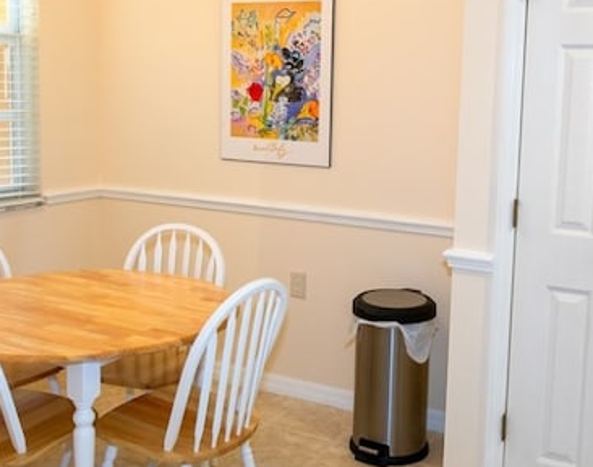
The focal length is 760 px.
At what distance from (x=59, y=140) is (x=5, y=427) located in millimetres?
2007

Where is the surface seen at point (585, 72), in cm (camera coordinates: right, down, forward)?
(95, -53, 246)

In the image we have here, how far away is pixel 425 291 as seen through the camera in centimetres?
342

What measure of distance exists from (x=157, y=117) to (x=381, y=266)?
4.81ft

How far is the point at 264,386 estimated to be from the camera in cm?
392

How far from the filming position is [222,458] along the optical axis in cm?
319

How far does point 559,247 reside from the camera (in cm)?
258

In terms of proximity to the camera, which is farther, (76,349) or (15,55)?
(15,55)

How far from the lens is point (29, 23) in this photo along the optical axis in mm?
3803

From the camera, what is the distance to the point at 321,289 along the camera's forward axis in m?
3.70

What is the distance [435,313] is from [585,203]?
0.83 meters

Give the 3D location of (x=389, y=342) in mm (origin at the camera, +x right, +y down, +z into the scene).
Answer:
(371, 433, 3077)

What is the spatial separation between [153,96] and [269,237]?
3.33 feet

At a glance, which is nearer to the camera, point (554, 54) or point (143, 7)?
point (554, 54)

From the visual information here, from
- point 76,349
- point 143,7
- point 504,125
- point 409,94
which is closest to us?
point 76,349

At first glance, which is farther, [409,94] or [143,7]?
[143,7]

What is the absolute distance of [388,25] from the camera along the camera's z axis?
3.32 meters

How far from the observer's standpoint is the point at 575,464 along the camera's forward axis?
8.77ft

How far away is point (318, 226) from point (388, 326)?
2.50 feet

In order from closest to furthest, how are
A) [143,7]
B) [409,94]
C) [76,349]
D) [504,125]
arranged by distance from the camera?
[76,349] < [504,125] < [409,94] < [143,7]

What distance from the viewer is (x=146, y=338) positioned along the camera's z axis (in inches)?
91.1

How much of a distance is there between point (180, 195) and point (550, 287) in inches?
81.8

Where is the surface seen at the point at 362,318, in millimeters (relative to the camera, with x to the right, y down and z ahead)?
(265, 341, 3114)
